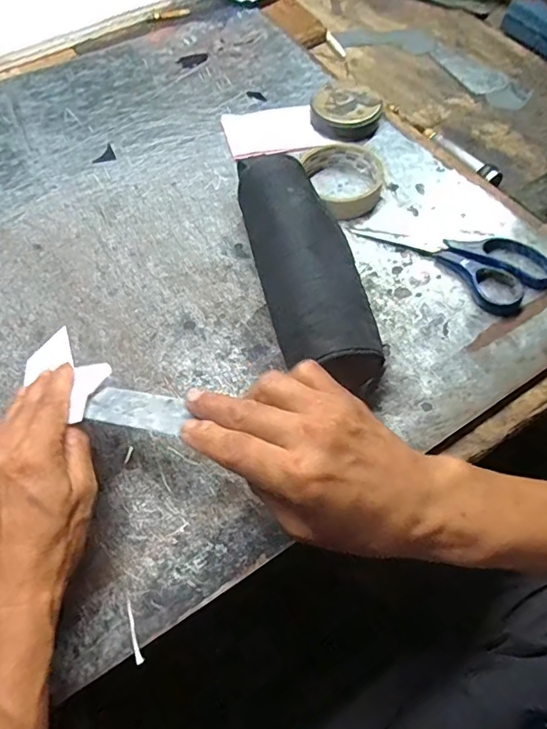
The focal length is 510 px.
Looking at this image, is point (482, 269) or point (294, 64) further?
point (294, 64)

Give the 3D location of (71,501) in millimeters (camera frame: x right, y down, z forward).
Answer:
(-119, 81, 301)

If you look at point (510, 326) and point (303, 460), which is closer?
point (303, 460)

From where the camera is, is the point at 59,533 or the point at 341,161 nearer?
the point at 59,533

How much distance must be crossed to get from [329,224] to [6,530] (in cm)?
31.7

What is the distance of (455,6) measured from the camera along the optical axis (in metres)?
0.74

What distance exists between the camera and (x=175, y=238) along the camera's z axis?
48.5cm

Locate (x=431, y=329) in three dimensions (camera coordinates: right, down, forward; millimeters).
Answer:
(132, -29, 426)

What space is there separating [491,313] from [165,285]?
282 mm

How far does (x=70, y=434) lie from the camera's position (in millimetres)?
331

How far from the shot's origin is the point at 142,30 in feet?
2.21

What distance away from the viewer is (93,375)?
35.1 centimetres

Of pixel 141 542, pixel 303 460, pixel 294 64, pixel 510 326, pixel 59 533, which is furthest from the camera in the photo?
pixel 294 64

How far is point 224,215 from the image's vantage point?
19.61 inches

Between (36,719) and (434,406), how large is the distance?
0.31 m

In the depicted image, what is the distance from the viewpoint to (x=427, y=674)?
448 millimetres

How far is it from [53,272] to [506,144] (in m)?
0.51

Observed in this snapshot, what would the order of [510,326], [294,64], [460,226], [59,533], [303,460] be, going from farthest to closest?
[294,64] → [460,226] → [510,326] → [59,533] → [303,460]

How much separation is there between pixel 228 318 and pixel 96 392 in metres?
0.14

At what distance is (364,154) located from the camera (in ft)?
1.68

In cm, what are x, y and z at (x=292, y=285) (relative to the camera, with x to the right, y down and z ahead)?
(1.5, -6.0, 38.5)

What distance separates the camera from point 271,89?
1.981 feet

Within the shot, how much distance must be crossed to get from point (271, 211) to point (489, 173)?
10.11 inches
